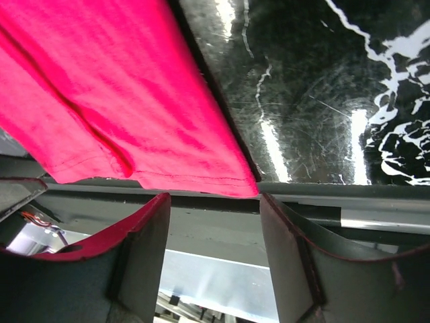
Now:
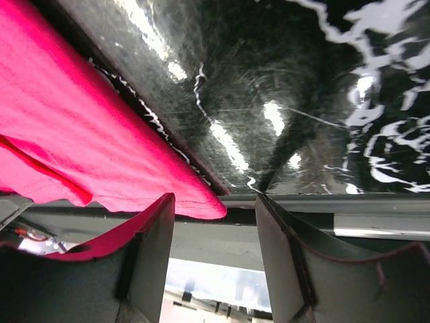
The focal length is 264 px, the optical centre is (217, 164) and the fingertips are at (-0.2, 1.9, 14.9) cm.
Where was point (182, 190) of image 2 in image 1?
[224, 167]
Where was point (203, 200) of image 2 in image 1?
[242, 177]
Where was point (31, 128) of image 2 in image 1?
[101, 97]
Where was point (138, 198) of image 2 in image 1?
[177, 174]
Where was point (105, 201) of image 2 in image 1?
[142, 177]
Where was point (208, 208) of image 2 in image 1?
[244, 186]
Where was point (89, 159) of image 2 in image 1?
[143, 132]
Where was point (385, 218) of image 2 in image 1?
[385, 212]
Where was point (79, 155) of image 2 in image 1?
[136, 126]
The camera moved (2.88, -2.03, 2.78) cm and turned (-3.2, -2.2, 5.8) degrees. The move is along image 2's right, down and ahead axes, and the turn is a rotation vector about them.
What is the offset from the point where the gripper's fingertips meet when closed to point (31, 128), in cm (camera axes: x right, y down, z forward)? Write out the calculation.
In image 1: (101, 97)
Lens distortion: small
With the camera's turn undone = (101, 97) rotated by (3.2, 2.2, -5.8) degrees = (104, 94)
Shift in x = 104 - 31 = 73 px
Pixels from centre = 104 - 217 = -113 px
Depth = (focal length · move right - pixels from centre · move ahead) / shift = (264 · 2.88 - (-113) · 2.78) / 73 = (760.32 - (-314.14)) / 73 = 1074.46 / 73 = 14.7 cm
Right of the camera = (x - centre x) · depth / focal length = (31 - 217) · 14.7 / 264 = -10.4 cm
Down from the camera = (y - centre y) · depth / focal length = (128 - 164) · 14.7 / 264 = -2.0 cm
From the fingertips = (right, down, depth) - fingertips = (-10.4, -2.0, 14.7) - (-0.2, 1.9, 14.9) = (-10.2, -3.9, -0.2) cm
Between the fingers? no
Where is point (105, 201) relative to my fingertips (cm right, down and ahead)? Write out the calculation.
In image 1: (142, 177)
Lens distortion: small
With the camera's turn undone = (142, 177) rotated by (3.2, 2.2, -5.8) degrees = (154, 169)
Shift in x = 154 - 105 = 49 px
Pixels from centre = 154 - 217 = -63 px
Depth = (focal length · move right - pixels from centre · move ahead) / shift = (264 · 2.88 - (-63) · 2.78) / 49 = (760.32 - (-175.14)) / 49 = 935.46 / 49 = 19.1 cm
Right of the camera = (x - centre x) · depth / focal length = (105 - 217) · 19.1 / 264 = -8.1 cm
Down from the camera = (y - centre y) · depth / focal length = (201 - 164) · 19.1 / 264 = 2.7 cm
From the fingertips = (right, down, depth) - fingertips = (-8.1, 2.7, 19.1) - (-0.2, 1.9, 14.9) = (-7.9, 0.8, 4.2) cm
Between the fingers? no
